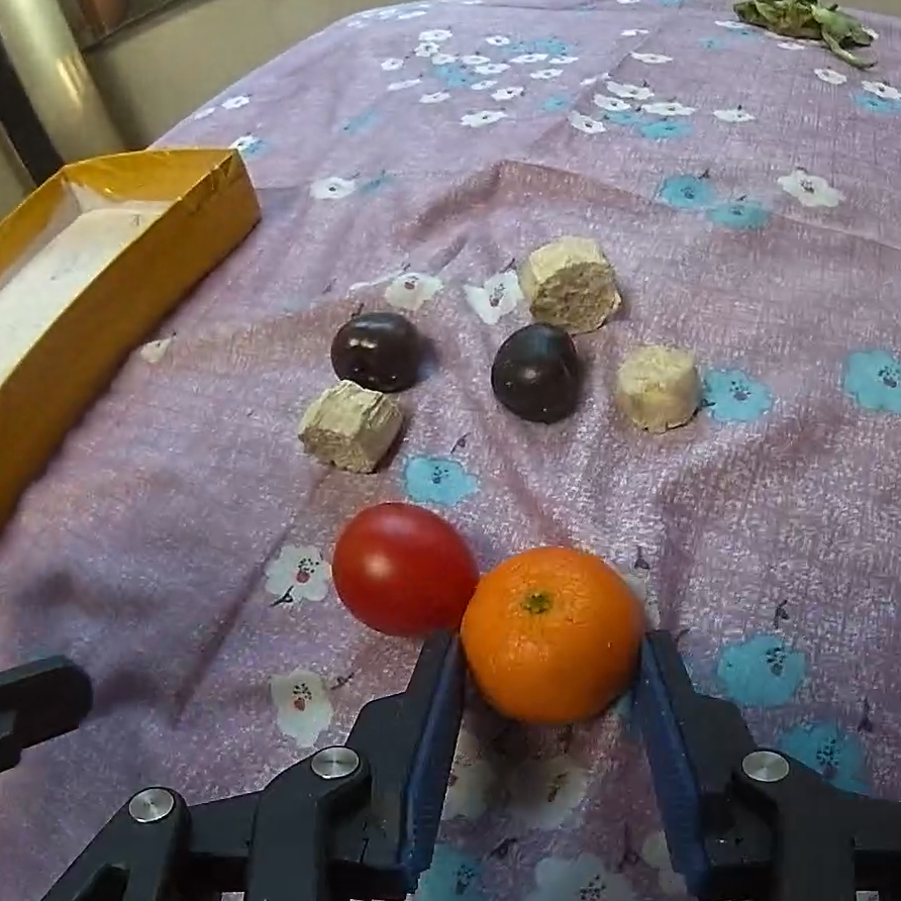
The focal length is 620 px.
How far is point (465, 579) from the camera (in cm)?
13.0
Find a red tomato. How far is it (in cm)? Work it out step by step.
Position in the image: (404, 571)
Edges: (376, 630), (429, 510)
Span in the image = √((429 - 376)² + (630 - 510)²) = 131 px
Physical span ≈ 2.9 cm
Depth = focal length · physical span / span in the image = 620 · 2.9 / 131 = 13.7 cm
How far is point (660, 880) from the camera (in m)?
0.103
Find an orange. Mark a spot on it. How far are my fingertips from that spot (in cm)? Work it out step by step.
Where the fingertips would meet: at (547, 657), depth ≈ 12.9 cm
Orange: at (549, 625), depth ≈ 10.8 cm
Forward = object depth - fingertip depth = 10.8 - 12.9 = -2.1 cm
Right of the fingertips ≈ 0.0 cm
Down from the fingertips ≈ -1.2 cm
Distance = √(forward² + right² + down²) = √((-2.1)² + 0.0² + (-1.2)²) = 2.4 cm
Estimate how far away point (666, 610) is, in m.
0.134
